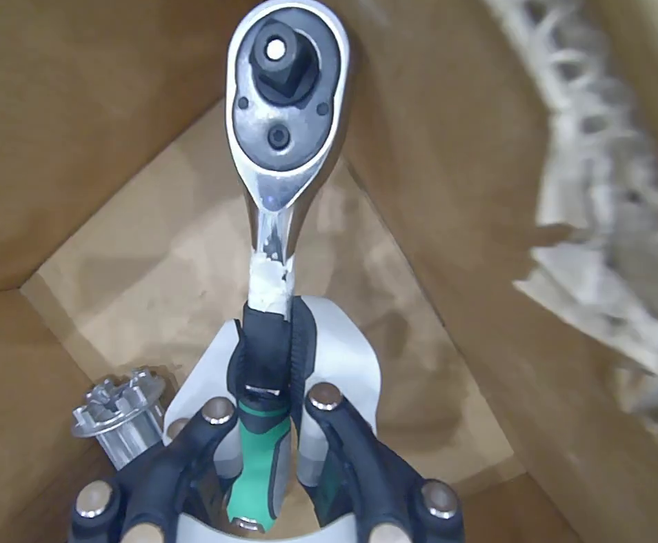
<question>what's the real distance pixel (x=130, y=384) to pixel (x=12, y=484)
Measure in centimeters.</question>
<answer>7.2 centimetres.</answer>
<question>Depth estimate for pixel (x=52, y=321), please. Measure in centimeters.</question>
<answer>20.0 centimetres.</answer>
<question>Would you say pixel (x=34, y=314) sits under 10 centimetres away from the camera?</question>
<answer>No.</answer>
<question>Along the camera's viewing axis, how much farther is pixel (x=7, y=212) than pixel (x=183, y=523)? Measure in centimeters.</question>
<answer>7.3 centimetres.</answer>
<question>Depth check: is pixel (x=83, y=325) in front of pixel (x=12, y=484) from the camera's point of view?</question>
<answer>No.</answer>
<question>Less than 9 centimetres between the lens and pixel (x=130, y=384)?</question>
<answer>No.</answer>
